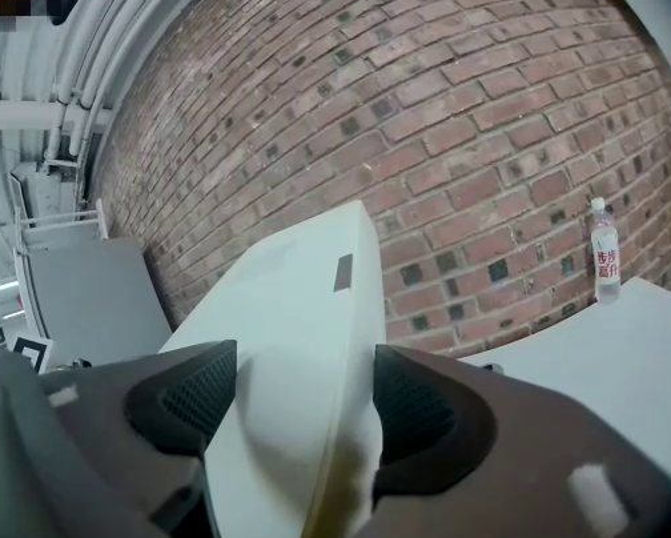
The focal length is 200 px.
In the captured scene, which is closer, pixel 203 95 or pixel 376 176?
pixel 376 176

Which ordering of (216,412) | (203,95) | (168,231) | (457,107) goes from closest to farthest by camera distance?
1. (216,412)
2. (457,107)
3. (203,95)
4. (168,231)

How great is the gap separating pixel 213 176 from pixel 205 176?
0.04 metres

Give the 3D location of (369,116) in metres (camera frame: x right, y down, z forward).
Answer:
(0.083, -0.323, 0.366)

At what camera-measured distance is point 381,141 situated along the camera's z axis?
37.6 cm

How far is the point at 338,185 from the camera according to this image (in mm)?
428

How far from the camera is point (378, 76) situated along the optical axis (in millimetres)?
331

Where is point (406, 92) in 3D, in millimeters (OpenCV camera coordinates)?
(164, -362, 329)

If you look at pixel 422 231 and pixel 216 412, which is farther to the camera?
pixel 422 231

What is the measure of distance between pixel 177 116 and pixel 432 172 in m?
0.90

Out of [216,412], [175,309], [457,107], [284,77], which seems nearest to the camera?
[216,412]

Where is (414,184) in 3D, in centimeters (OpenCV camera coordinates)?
(16.6, -16.9, 38.5)

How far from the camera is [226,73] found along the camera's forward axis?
0.41 m

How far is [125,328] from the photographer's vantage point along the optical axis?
1.802 ft

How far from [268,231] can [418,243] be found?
14.63 inches

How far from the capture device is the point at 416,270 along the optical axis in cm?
43.2

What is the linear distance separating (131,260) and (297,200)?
32.94 inches

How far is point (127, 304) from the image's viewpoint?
576 millimetres

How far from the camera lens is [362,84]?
34.6cm

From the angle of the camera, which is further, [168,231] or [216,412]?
[168,231]

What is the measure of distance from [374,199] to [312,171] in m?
0.16

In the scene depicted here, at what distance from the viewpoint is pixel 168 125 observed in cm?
53.0

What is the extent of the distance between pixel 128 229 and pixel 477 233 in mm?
1591
